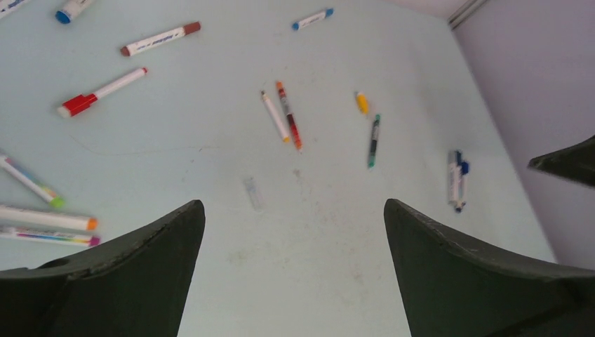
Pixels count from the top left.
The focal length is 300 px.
A mislabeled point sits on the brown-capped pen at pixel column 160, row 38 although it was supposed to mark the orange-tipped pen at pixel column 274, row 116. Is the mistake an offset to the left or right?
left
After img = np.fliplr(img), which side of the orange-tipped pen at pixel column 274, row 116 is the brown-capped pen at pixel column 160, row 38 on, right or left?
right
